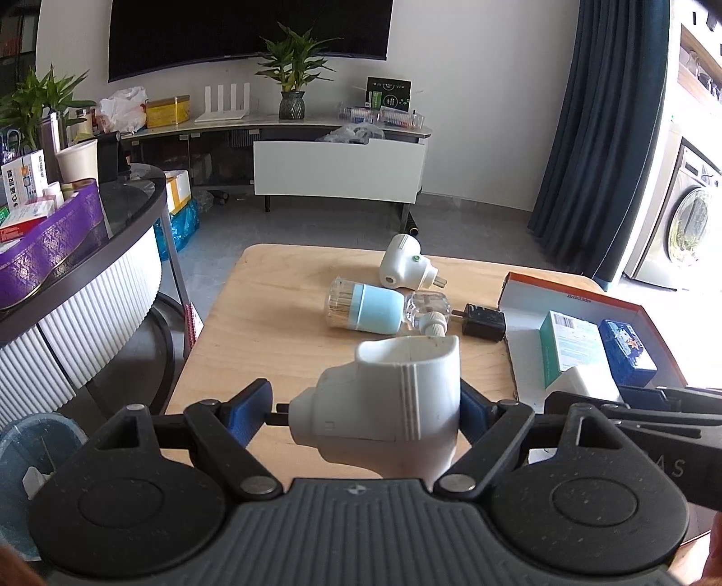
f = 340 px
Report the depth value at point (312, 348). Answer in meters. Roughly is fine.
~0.31m
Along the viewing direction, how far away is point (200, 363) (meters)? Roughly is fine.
~0.28m
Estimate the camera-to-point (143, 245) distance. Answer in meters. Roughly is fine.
~0.51m
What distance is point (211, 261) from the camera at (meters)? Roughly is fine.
~1.10m
